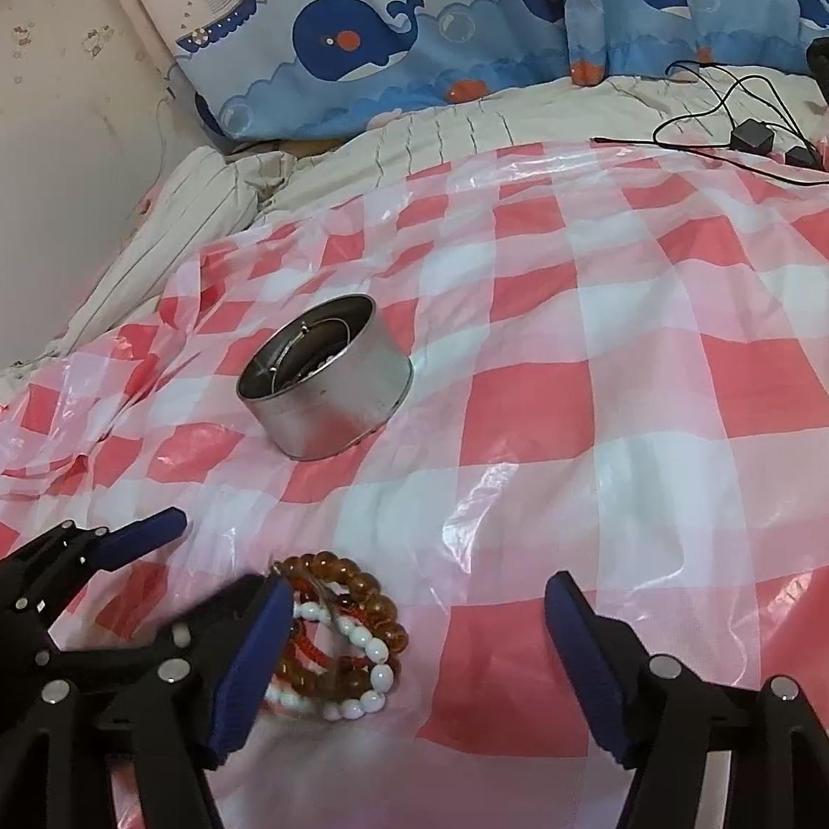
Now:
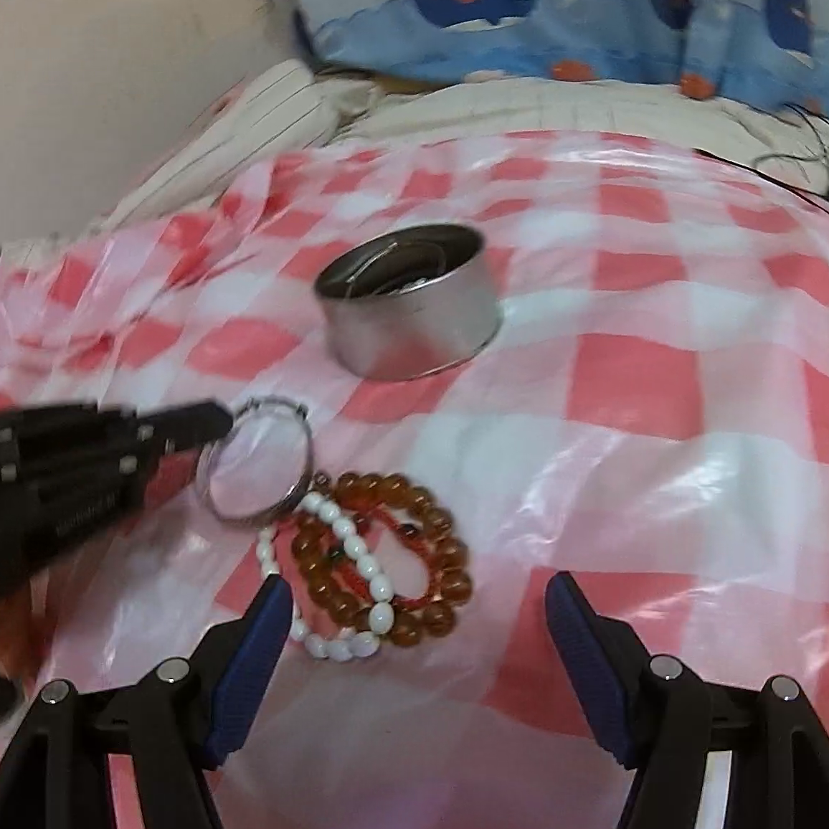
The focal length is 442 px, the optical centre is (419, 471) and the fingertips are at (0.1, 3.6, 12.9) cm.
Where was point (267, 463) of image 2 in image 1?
[226, 555]
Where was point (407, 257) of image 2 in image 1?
[319, 334]
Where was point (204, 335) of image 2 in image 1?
[160, 444]
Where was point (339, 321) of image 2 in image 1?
[263, 415]
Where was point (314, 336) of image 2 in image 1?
[254, 428]
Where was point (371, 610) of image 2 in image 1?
[323, 672]
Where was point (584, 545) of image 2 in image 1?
[491, 581]
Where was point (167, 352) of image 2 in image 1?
[132, 466]
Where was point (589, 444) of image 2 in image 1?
[486, 484]
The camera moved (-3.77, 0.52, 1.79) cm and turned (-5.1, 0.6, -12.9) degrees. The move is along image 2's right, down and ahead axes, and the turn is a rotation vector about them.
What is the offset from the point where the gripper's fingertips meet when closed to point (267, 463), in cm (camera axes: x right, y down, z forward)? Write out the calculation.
In image 1: (226, 555)
Lens distortion: too large to triangulate
Depth ~ 19.5 cm
Right of the camera ~ -7.0 cm
Down from the camera ~ -0.4 cm
Offset = (right, down, depth) - fingertips = (-7.0, -0.4, 19.5) - (0.1, 3.6, 12.9) = (-7.1, -4.0, 6.6) cm
Between the fingers? no
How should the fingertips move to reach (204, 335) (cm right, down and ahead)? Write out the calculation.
In image 1: (160, 444)
Lens distortion: too large to triangulate
Depth ~ 24.5 cm
Right of the camera ~ -13.5 cm
Down from the camera ~ -8.6 cm
Offset = (right, down, depth) - fingertips = (-13.5, -8.6, 24.5) - (0.1, 3.6, 12.9) = (-13.6, -12.2, 11.6) cm
Between the fingers? no
